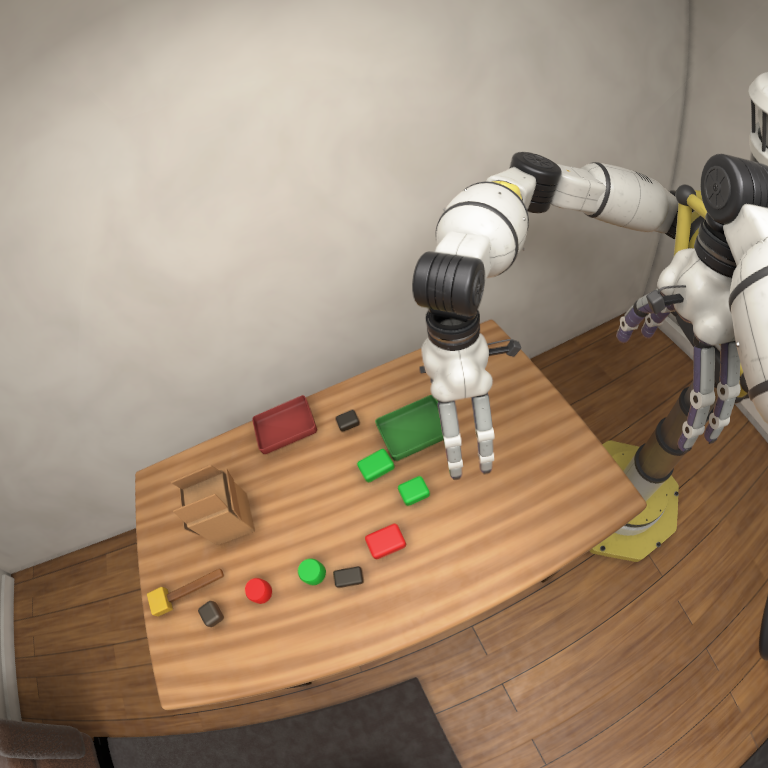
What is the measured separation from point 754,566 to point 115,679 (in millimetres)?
3195

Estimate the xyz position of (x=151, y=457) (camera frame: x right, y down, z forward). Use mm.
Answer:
(-1053, 333, 1533)

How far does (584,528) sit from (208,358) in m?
1.290

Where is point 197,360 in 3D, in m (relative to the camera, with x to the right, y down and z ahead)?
(-0.679, -0.086, 1.310)

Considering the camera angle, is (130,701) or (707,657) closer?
(707,657)

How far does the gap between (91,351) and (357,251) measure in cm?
100.0

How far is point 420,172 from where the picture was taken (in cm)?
113.9

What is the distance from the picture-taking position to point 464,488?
0.821m

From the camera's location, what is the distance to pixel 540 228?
1.483 meters

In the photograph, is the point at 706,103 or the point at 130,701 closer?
the point at 706,103

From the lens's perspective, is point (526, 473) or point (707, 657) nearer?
point (526, 473)

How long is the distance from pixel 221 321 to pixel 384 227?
25.16 inches

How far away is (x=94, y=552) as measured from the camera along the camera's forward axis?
1754mm

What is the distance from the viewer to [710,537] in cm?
126.3

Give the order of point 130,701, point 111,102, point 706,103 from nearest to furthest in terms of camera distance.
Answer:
point 111,102 → point 706,103 → point 130,701

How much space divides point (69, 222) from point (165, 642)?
1137 mm

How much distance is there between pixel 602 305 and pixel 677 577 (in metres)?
1.561

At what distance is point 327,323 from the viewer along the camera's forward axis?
1.434 metres

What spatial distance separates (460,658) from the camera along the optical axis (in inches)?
48.95

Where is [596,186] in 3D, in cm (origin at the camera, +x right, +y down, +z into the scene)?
(49.7, -46.2, 73.8)

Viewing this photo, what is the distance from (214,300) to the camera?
46.52 inches

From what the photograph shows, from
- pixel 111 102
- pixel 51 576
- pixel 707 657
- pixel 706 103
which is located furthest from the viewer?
pixel 51 576

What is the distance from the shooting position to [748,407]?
1514mm
